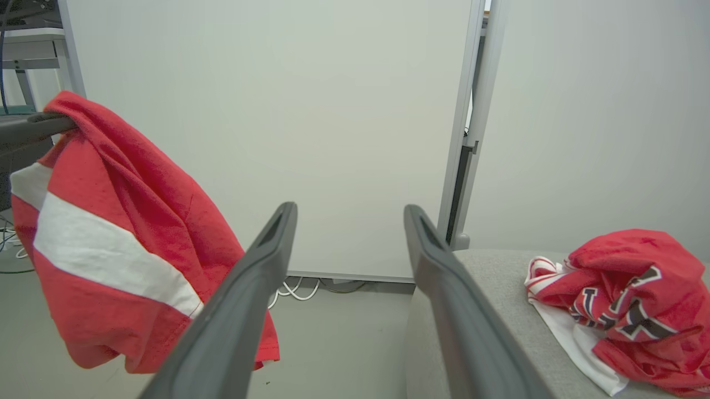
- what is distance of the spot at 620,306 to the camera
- 22.4 centimeters.
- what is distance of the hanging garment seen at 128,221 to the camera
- 17.4 centimeters.
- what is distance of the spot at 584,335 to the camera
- 26.8 centimeters.
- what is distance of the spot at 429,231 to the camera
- 8.9 centimeters.
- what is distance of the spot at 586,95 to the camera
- 59.7 centimeters.
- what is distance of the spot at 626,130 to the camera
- 61.6 centimeters.
